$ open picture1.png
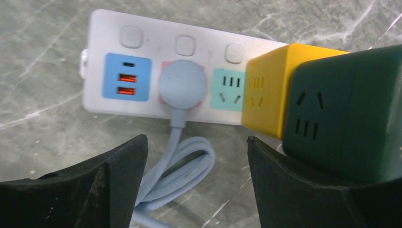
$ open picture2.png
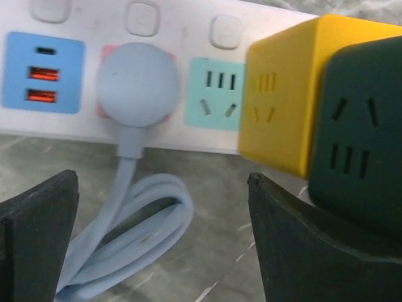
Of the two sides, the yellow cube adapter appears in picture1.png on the right.
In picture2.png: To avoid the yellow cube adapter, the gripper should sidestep left.
